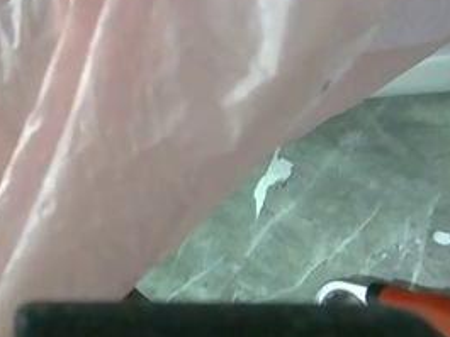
<question>the surface at <270, 293> or the surface at <428, 242> nearer to camera</question>
<answer>It looks like the surface at <428, 242> is nearer.</answer>
<question>distance camera the surface at <153, 312>
In millimetres, please. A rough figure will do.</question>
<answer>Maybe 34 millimetres.</answer>
<question>Taking 570 millimetres as the threshold, is the surface at <374, 297> beyond it from the camera? (Y/N)</question>
<answer>N</answer>
<question>Can you tell how far the surface at <448, 334> is from the camera? In millimetres, please. A rough figure will do.</question>
<answer>About 297 millimetres from the camera.</answer>
<question>How far off is the surface at <367, 119> from whoever took this picture? In millimetres, please. A rough figure will do.</question>
<answer>I'd estimate 335 millimetres.</answer>
<question>Where along the depth axis is the surface at <282, 277>, counting from the camera? In millimetres, please. A rough figure will do.</question>
<answer>It's 364 millimetres away.</answer>
